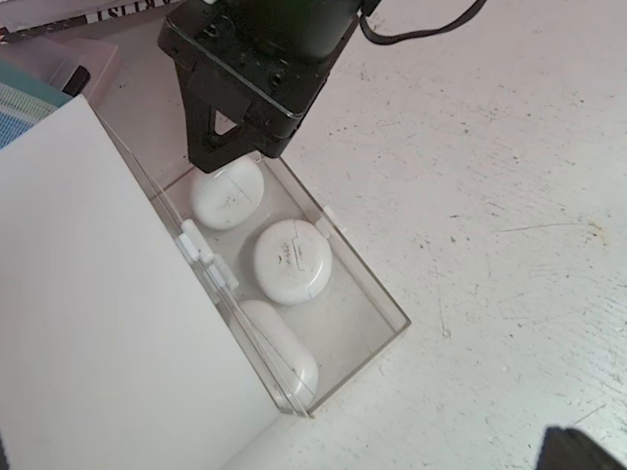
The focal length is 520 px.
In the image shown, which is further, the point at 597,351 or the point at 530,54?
the point at 530,54

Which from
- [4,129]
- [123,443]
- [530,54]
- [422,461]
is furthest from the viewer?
[530,54]

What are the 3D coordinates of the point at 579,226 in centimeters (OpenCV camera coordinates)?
(16.7, -0.7, 33.5)

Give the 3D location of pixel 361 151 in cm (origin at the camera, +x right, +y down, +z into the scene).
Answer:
(3.3, -5.7, 36.3)

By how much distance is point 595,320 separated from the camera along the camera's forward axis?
318 mm

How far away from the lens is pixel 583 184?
0.343 metres

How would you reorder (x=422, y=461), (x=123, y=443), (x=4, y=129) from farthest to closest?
(x=4, y=129)
(x=422, y=461)
(x=123, y=443)

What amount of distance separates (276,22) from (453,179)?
18.8 cm

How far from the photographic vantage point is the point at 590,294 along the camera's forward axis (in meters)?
0.323

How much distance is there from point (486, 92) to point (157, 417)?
0.300 m

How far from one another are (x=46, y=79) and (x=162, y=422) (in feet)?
0.948

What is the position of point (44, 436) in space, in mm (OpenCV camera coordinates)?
(-92, 63, 182)

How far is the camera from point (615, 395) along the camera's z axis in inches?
12.05

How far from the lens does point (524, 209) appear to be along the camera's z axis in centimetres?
34.1

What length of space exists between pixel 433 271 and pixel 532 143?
11.1 cm

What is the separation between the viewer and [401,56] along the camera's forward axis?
1.254ft

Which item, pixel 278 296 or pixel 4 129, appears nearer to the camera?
pixel 278 296

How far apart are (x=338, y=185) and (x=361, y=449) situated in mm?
153

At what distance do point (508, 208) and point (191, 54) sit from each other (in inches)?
8.98

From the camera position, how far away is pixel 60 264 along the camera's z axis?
19.9 centimetres

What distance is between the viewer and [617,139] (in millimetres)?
350

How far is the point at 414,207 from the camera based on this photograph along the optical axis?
1.140ft

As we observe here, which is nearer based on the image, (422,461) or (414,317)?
(422,461)
